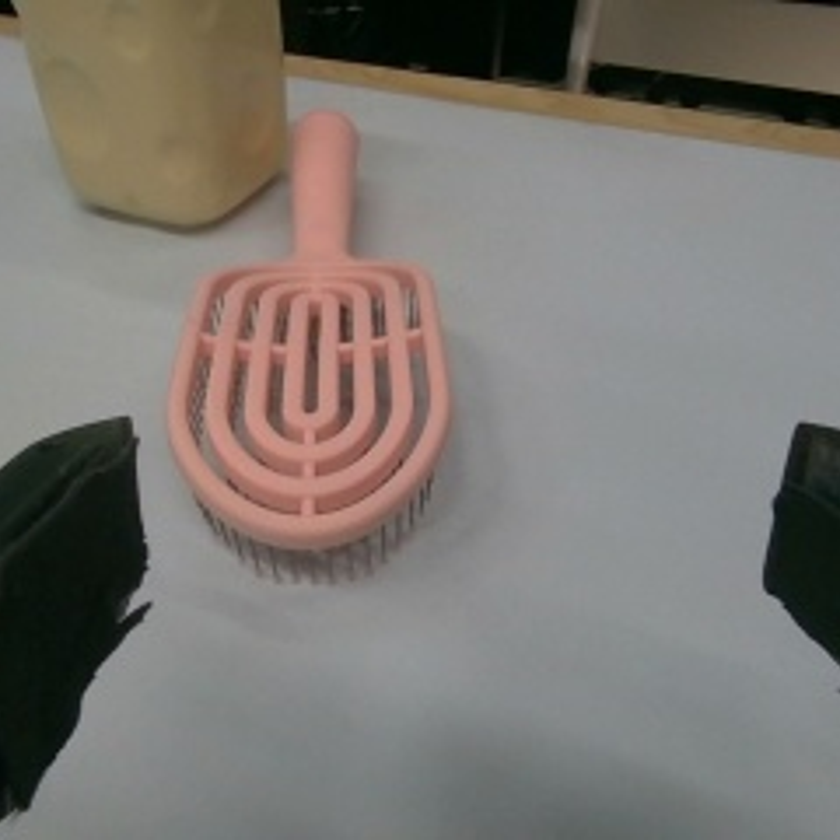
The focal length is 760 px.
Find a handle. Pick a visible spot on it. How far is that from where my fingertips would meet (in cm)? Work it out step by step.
Where the fingertips would meet: at (436, 463), depth ~ 11.2 cm
Handle: at (323, 169), depth ~ 30.0 cm
Forward = object depth - fingertip depth = 30.0 - 11.2 = 18.8 cm
Right of the fingertips ~ -3.0 cm
Down from the fingertips ~ -10.5 cm
Total distance = sqrt(forward**2 + right**2 + down**2) = sqrt(18.8**2 + (-3.0)**2 + (-10.5)**2) = 21.7 cm
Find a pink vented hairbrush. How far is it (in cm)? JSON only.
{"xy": [309, 407], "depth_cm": 20.0}
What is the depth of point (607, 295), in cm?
28.9
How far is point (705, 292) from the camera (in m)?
0.289
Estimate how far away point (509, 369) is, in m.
0.257
